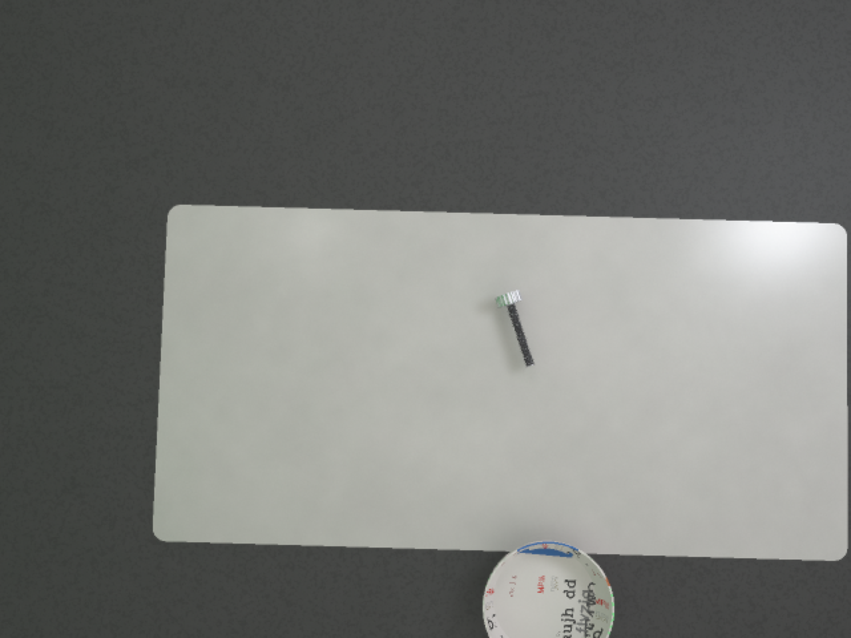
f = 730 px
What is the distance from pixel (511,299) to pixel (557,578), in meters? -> 0.208
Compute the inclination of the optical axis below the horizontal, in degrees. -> 87
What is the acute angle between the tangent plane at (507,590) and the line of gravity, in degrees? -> 90
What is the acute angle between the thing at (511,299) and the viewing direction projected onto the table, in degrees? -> 18
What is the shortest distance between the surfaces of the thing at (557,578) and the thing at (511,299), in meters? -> 0.125
